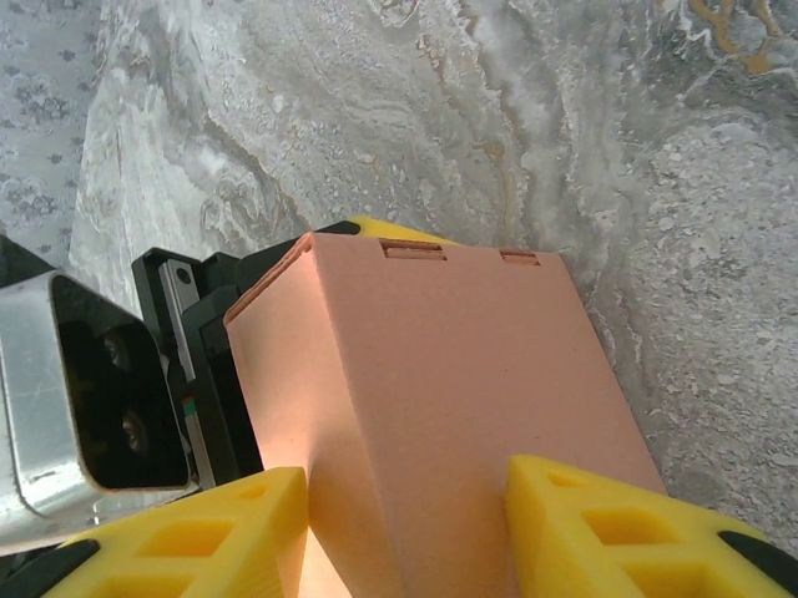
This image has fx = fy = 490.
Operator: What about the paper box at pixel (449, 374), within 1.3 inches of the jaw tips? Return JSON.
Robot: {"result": true}
